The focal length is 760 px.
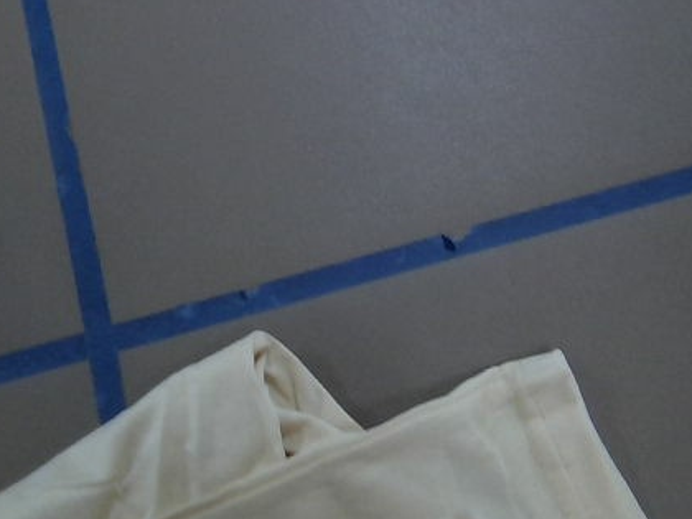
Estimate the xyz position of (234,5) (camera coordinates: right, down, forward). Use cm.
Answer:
(-4.5, -10.2, 30.7)

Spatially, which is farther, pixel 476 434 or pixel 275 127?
pixel 275 127

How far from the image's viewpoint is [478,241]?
27.3cm

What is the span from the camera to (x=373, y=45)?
0.300m

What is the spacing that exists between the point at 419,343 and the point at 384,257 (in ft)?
0.110

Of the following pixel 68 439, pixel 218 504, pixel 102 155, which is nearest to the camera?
pixel 218 504

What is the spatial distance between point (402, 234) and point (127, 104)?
0.118 meters

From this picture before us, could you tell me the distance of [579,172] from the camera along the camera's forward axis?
280 millimetres

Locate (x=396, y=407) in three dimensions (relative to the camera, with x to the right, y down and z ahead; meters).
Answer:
(0.017, 0.050, 0.256)

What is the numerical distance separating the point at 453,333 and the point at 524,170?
6.7cm

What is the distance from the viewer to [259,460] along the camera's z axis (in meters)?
0.239

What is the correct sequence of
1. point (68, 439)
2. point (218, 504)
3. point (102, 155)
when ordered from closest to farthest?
point (218, 504) → point (68, 439) → point (102, 155)

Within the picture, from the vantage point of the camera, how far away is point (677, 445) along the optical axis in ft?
0.817

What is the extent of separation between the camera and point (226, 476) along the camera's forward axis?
0.238 meters

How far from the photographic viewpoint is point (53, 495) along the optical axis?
244mm

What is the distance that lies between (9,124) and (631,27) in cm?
24.4

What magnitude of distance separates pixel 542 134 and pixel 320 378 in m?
0.123

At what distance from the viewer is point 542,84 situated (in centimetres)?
29.2

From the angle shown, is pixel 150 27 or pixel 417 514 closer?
pixel 417 514

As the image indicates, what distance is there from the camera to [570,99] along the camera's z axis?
0.289 meters

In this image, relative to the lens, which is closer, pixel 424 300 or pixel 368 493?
pixel 368 493

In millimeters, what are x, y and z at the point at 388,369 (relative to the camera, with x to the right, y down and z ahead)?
(14, 38, 261)

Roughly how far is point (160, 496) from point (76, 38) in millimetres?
183
